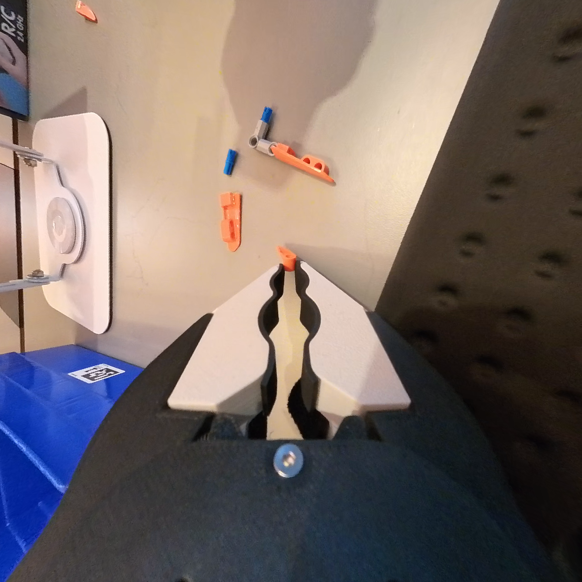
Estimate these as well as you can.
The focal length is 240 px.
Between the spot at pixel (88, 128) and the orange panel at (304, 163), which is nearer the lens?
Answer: the orange panel at (304, 163)
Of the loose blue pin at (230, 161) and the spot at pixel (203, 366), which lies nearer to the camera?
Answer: the spot at pixel (203, 366)
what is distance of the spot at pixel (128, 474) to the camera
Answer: 5.0 cm
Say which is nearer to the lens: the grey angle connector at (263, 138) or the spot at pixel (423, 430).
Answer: the spot at pixel (423, 430)
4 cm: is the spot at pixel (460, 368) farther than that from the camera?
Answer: yes
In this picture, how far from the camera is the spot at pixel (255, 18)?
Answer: 14.7 cm
